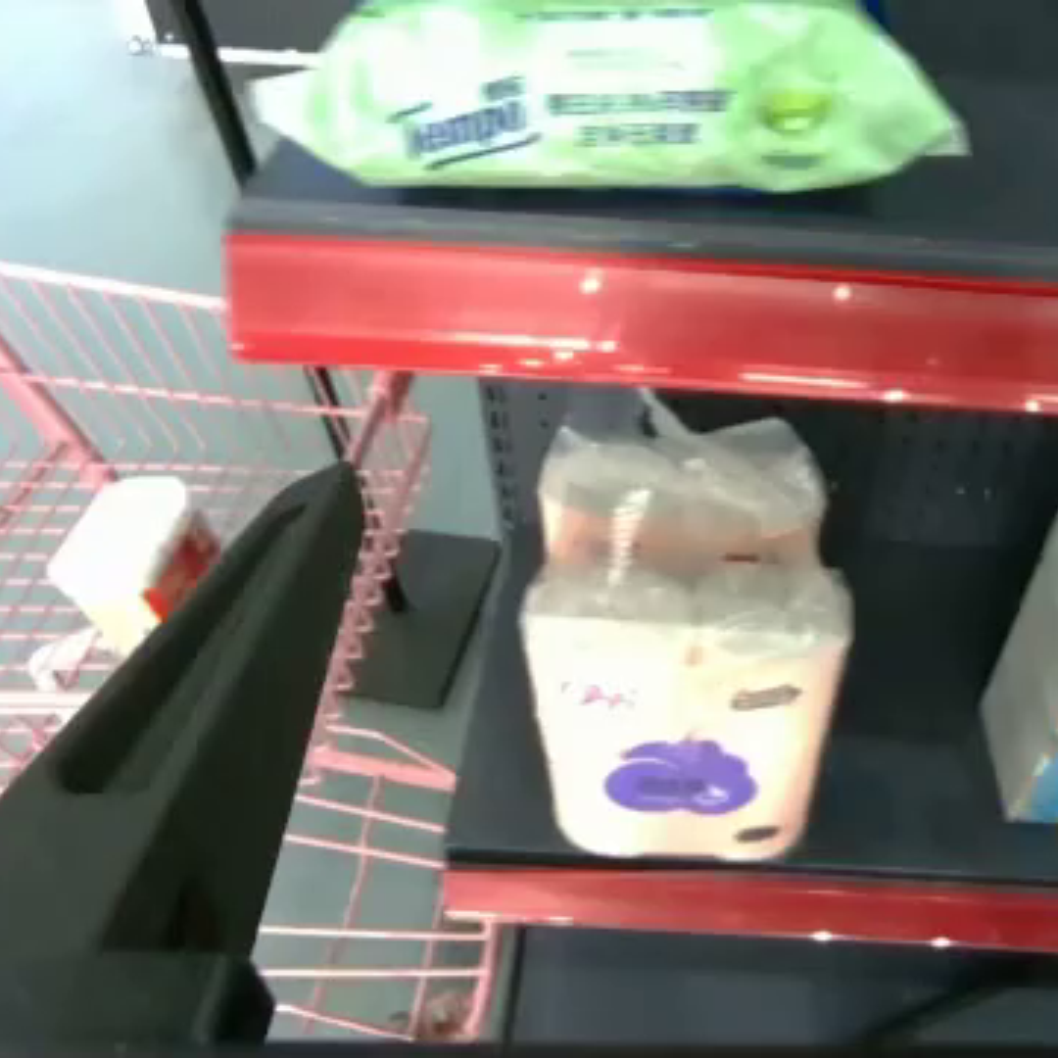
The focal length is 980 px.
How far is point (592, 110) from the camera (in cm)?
28.0
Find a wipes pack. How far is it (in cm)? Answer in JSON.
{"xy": [468, 92], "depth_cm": 27.6}
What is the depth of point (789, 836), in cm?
58.6
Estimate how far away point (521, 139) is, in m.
0.283
